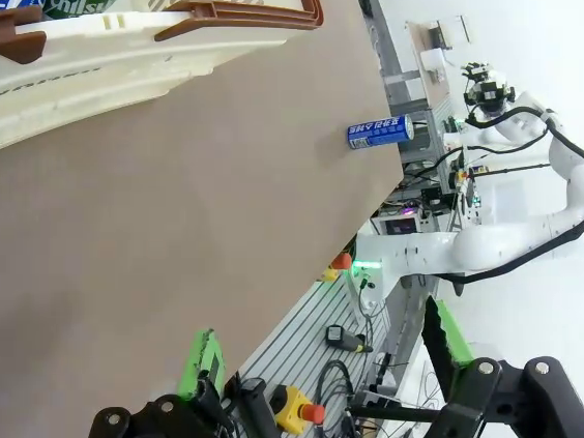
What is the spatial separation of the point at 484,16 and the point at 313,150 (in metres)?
3.50

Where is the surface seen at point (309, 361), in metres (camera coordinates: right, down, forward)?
(0.039, 0.329, 0.823)

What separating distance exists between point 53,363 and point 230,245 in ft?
0.83

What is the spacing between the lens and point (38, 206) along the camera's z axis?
265mm

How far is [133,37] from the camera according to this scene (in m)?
0.15

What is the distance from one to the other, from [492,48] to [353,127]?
3.30m

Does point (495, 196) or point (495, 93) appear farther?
point (495, 196)

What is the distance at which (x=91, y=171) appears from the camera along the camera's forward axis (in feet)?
1.02

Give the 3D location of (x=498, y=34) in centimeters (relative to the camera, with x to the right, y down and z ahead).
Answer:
(199.1, -181.0, 296.1)

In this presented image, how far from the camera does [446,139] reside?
2405mm

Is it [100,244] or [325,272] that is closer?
[100,244]

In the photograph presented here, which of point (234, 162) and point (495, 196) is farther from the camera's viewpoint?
point (495, 196)

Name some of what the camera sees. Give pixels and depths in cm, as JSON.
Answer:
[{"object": "lone can", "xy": [380, 132], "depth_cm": 71.2}, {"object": "basket", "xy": [122, 49], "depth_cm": 16.0}]

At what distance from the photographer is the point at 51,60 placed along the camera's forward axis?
12.6 centimetres

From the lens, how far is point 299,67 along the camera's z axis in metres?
0.63

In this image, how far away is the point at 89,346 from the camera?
11.42 inches

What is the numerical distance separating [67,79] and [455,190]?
272.5 cm

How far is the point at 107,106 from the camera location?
1.002 feet
